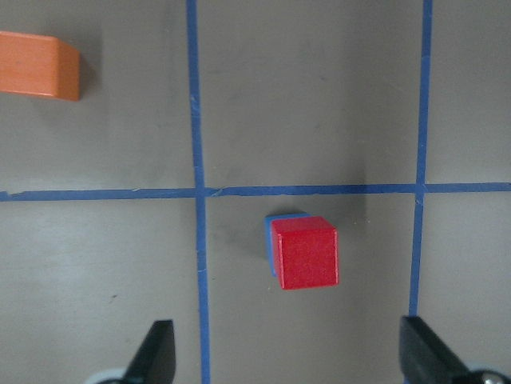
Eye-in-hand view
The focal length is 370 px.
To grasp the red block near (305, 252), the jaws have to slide right.
